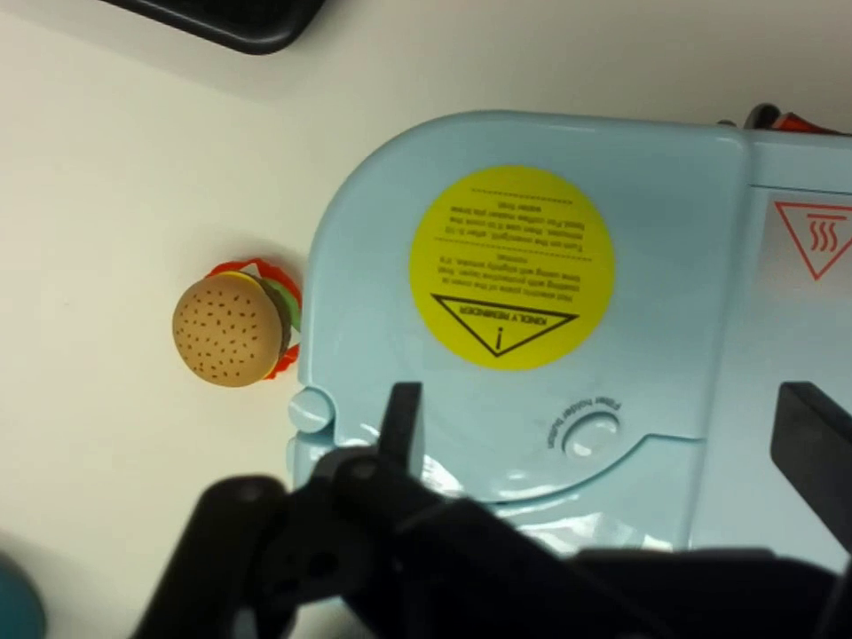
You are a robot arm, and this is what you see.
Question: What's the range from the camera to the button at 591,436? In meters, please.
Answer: 0.213 meters

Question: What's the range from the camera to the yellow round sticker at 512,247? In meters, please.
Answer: 0.206 meters

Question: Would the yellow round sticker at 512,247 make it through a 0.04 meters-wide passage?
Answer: no

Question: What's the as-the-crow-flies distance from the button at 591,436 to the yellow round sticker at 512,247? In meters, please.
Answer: 0.067 meters

